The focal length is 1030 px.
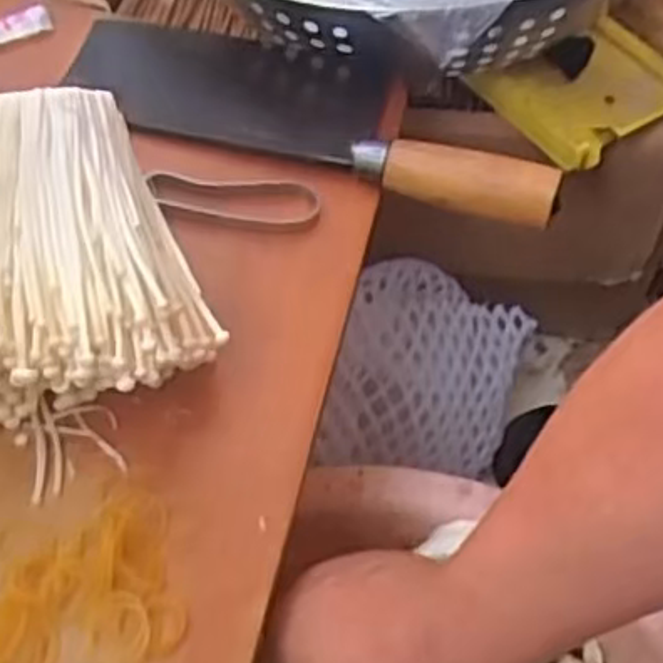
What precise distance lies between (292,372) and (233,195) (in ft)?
0.34

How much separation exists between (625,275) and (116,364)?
458 mm

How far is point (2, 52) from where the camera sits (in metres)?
0.56

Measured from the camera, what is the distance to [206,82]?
56.9cm

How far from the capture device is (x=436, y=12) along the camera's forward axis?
0.49m

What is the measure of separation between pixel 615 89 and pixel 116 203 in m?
0.37

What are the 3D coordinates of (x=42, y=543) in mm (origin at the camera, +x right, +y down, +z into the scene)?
(-116, 84, 412)

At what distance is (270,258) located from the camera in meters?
0.50

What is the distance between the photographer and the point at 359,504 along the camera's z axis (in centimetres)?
55.2

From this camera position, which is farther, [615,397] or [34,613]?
[34,613]

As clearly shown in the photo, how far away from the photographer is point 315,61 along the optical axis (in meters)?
0.58

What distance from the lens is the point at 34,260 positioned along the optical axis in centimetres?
38.5

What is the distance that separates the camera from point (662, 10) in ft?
2.18

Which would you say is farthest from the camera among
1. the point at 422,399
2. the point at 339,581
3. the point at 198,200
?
the point at 422,399

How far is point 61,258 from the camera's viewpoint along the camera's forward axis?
385 millimetres

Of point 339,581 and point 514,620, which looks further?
point 339,581

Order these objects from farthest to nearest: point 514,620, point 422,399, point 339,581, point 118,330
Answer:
point 422,399, point 339,581, point 118,330, point 514,620

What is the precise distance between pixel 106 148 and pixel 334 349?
14.4 centimetres

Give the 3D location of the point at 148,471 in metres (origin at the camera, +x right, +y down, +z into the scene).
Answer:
(-0.078, 0.059, 0.436)

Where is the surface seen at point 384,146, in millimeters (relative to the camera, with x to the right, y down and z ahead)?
(26, -94, 521)

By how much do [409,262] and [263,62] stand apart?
7.48 inches

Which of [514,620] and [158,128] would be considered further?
[158,128]

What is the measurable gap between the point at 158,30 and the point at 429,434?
0.30 metres
